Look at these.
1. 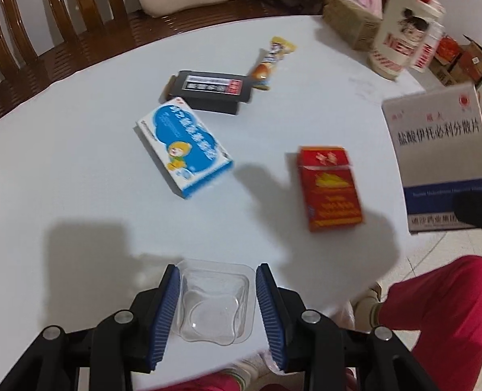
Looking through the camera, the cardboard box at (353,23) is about 34.8 centimetres away.
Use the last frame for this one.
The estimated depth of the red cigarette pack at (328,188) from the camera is 23.6 centimetres.
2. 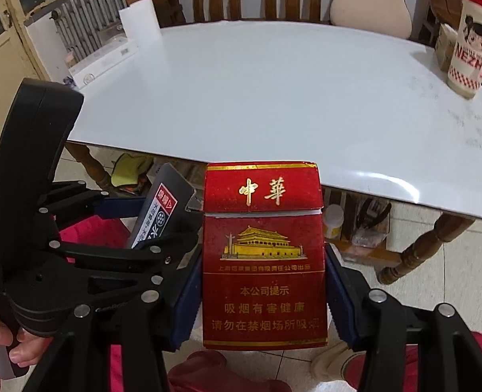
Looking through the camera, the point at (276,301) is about 9.5 centimetres away.
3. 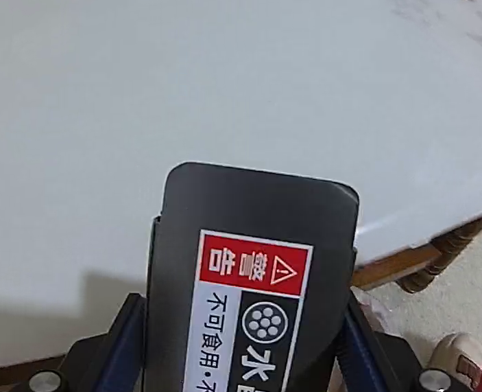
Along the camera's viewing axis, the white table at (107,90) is 32.6 centimetres out.
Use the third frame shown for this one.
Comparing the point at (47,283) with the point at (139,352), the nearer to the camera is the point at (139,352).
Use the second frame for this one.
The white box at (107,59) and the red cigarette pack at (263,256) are 62.8 centimetres apart.
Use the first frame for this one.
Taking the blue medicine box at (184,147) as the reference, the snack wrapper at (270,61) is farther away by 5.5 centimetres.
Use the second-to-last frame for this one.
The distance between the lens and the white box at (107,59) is 47.6 centimetres.
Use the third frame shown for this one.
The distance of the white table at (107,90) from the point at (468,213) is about 29.6 centimetres.
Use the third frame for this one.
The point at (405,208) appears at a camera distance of 26.9 centimetres.
